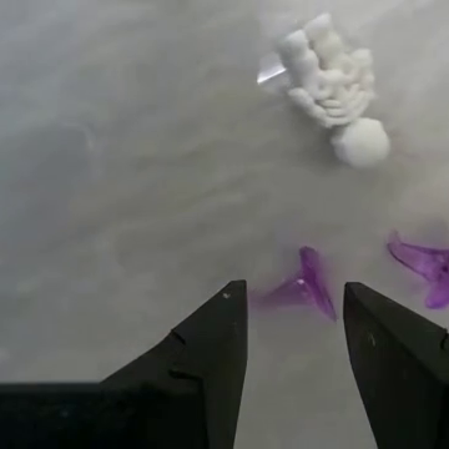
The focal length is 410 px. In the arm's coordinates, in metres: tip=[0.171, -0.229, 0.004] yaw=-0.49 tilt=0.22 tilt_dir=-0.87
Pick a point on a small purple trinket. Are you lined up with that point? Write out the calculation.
Small purple trinket: at (302, 288)
Spot straight below the gripper: (290, 285)
Error right in the picture ≈ 0.004 m
Error up in the picture ≈ -0.001 m
Picture right, in the arm's axes = (cos(yaw), sin(yaw)) = (cos(-0.49), sin(-0.49)) = (0.882, -0.471)
Picture up, in the arm's axes = (-sin(yaw), cos(yaw)) = (0.471, 0.882)
Move = error right × picture right + error up × picture up = 0.004 × (0.882, -0.471) + (-0.001) × (0.471, 0.882) = (0.003, -0.003) m
New position = tip + move = (0.171, -0.229) + (0.003, -0.003) = (0.174, -0.232) m
Distance to move = √(0.003² + (-0.003)²) = 0.004 m
Lined up (within 0.02 m)? 0.004 < 0.02, so yes
